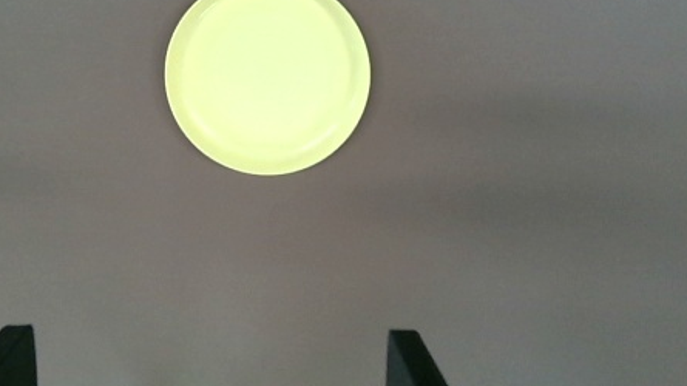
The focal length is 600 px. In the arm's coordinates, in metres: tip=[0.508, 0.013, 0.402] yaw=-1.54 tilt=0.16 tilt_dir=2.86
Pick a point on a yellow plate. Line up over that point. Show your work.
Yellow plate: pixel (269, 62)
Where the gripper would land: (263, 74)
Offset right in the picture ≈ 0.006 m
Offset up in the picture ≈ 0.011 m
Picture right, in the arm's axes = (cos(yaw), sin(yaw)) = (cos(-1.54), sin(-1.54)) = (0.031, -1.000)
Picture up, in the arm's axes = (-sin(yaw), cos(yaw)) = (1.000, 0.031)
Move = offset right × picture right + offset up × picture up = 0.006 × (0.031, -1.000) + 0.011 × (1.000, 0.031) = (0.011, -0.006) m
Goal = tip + move = (0.508, 0.013) + (0.011, -0.006) = (0.519, 0.007) m
Length of the move = √(0.011² + (-0.006)²) = 0.013 m
Lined up before the move (within 0.02 m)? 0.013 < 0.02, so yes
